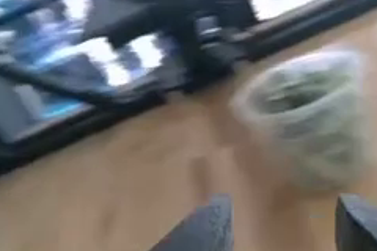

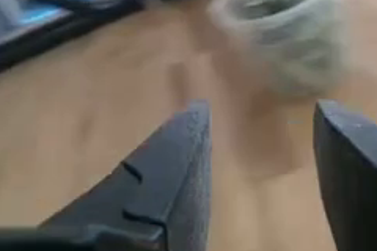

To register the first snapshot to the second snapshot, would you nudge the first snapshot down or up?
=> up
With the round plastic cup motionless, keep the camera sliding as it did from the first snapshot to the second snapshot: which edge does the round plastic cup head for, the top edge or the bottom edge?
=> the top edge
